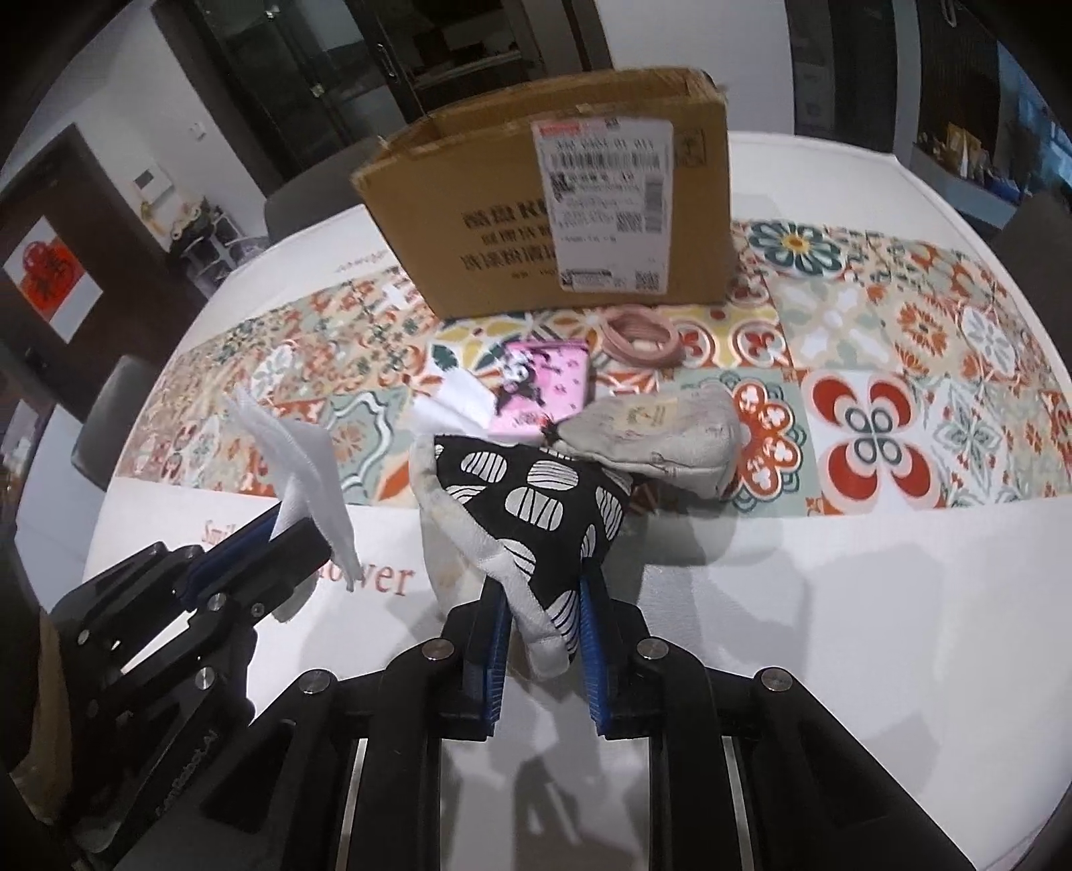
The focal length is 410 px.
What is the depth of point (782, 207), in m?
0.301
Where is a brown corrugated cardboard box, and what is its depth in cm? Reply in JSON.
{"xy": [452, 189], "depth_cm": 20.5}
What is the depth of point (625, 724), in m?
0.064
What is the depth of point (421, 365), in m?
0.306
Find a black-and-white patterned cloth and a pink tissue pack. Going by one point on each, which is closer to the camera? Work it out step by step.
Black-and-white patterned cloth: at (519, 515), depth: about 12.0 cm
Pink tissue pack: at (545, 376), depth: about 22.8 cm
Comparison: 12.0 < 22.8
Closer: black-and-white patterned cloth
